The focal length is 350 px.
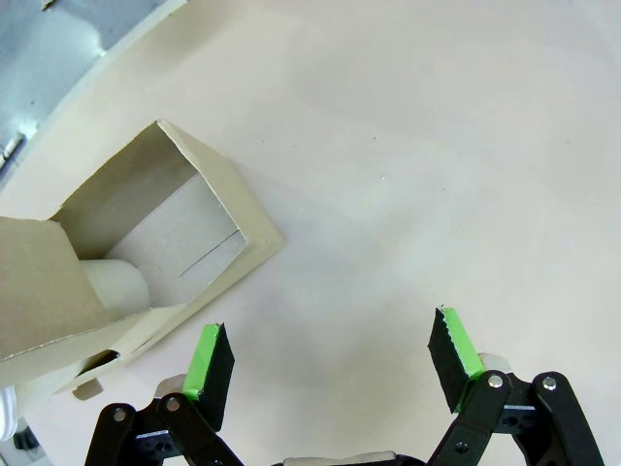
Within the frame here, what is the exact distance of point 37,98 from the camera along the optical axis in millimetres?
1363

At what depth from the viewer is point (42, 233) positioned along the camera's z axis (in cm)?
15.1

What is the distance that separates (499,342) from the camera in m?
0.22

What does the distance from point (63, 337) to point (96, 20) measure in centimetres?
194.7

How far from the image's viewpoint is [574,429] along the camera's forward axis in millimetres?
61

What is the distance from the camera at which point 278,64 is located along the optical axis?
0.824ft

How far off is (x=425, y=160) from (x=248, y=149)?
127mm

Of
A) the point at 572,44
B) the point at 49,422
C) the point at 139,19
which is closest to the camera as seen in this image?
the point at 572,44

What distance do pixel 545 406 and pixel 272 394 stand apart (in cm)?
20.3

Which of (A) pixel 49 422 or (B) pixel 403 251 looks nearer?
(B) pixel 403 251

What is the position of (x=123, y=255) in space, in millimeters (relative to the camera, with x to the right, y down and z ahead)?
(-154, 15, 263)

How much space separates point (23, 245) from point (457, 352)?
0.637 ft

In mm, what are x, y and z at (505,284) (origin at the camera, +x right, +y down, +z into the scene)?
(136, 33, 219)

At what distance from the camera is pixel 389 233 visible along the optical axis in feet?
0.77

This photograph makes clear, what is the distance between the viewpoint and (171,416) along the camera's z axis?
84 mm

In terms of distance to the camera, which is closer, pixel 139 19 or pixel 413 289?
pixel 413 289

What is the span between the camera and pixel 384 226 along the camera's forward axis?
23.4cm
